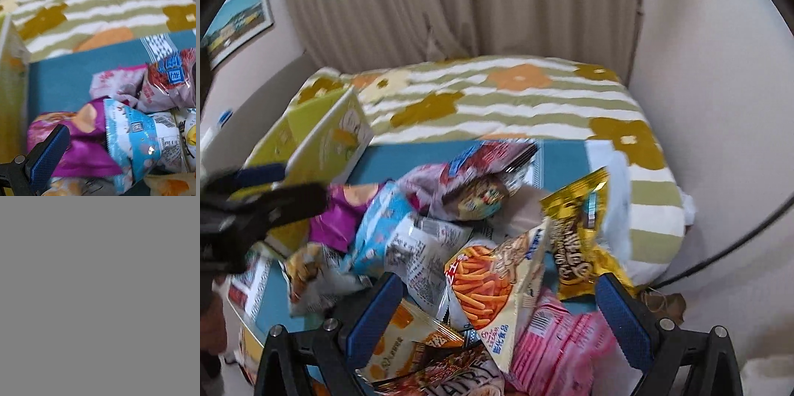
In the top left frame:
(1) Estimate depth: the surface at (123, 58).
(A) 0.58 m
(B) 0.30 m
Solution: B
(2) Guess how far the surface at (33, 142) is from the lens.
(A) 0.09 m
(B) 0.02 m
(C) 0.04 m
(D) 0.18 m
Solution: D
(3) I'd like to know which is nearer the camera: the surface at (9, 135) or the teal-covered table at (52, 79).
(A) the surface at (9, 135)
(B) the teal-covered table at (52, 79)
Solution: A
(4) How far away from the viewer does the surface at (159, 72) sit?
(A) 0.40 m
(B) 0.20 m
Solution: B
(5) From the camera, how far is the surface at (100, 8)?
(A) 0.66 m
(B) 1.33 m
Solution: A
